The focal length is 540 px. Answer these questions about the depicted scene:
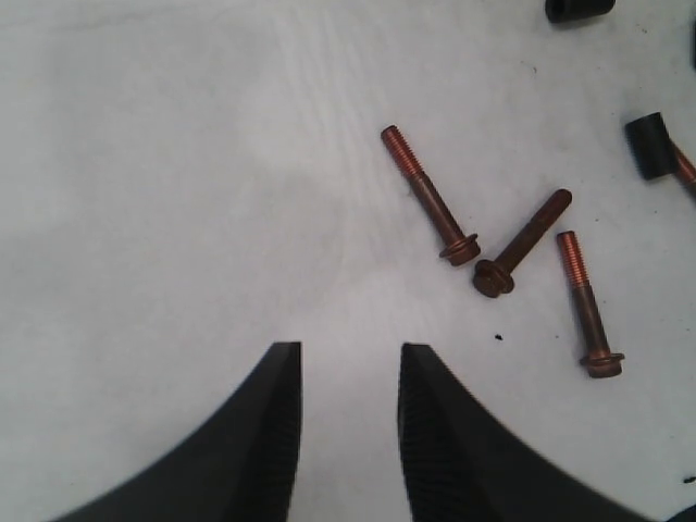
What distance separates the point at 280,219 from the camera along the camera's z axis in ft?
0.771

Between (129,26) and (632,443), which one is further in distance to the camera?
(632,443)

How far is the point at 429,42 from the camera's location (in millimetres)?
270

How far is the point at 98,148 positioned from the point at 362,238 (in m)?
0.116

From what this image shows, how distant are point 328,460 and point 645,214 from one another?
0.696 feet

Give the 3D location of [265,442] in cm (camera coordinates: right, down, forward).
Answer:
(-1.2, 3.0, 7.8)

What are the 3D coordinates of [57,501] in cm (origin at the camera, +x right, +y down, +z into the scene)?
(-10.5, 9.5, 19.6)

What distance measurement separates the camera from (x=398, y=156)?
25.0 cm

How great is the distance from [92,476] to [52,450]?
0.017 m

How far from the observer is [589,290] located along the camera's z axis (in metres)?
0.267

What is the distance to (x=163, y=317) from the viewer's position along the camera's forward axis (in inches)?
8.47

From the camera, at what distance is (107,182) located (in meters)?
0.216

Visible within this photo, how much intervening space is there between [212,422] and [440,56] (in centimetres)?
23.4

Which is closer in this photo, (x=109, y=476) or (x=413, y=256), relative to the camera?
(x=109, y=476)

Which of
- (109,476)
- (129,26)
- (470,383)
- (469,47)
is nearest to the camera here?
(109,476)

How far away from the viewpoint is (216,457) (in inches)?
2.88

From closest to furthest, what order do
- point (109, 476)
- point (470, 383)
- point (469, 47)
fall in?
point (109, 476)
point (470, 383)
point (469, 47)

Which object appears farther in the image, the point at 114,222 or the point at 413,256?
the point at 413,256

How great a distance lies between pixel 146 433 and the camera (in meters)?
0.207

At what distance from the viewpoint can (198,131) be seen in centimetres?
23.0

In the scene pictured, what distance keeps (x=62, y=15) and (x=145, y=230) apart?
0.093 metres

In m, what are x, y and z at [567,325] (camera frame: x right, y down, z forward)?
(0.109, 0.044, 0.271)

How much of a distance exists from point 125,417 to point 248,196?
3.90 inches
